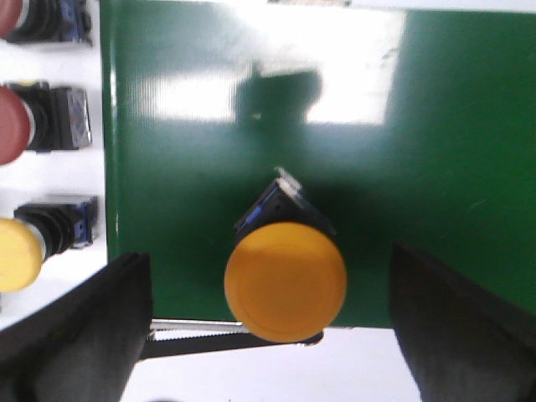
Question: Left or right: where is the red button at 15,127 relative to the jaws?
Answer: left

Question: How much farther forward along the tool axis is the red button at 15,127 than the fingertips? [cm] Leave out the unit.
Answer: 9.3

